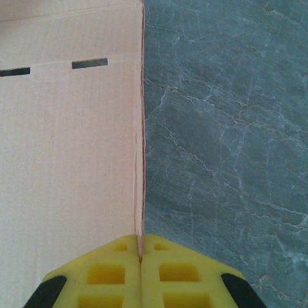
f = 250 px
| the panel at column 48, row 167 distance to camera (cm) | 12.6 |
| farther from lens, the point at column 129, row 159 or the point at column 38, row 56 | point at column 38, row 56 |
| viewer distance to the point at column 164, row 37 (cm) | 22.0 |
